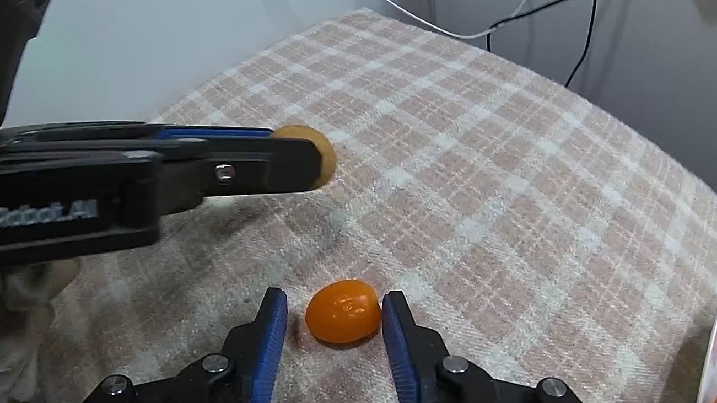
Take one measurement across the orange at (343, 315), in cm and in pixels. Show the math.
Actual size ≈ 2.4 cm
Edge pixels: (330, 284), (355, 342)
Apparent size = sqrt((355 - 330)^2 + (342 - 284)^2) = 63 px
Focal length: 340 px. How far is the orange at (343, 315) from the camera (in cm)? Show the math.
Distance = focal length * actual size / apparent size = 340 * 2.4 / 63 = 13.0 cm
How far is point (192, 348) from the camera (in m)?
0.132
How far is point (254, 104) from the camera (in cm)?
24.1
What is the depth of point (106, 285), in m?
0.159
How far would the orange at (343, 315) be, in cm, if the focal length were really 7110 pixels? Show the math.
Distance = focal length * actual size / apparent size = 7110 * 2.4 / 63 = 270.9 cm
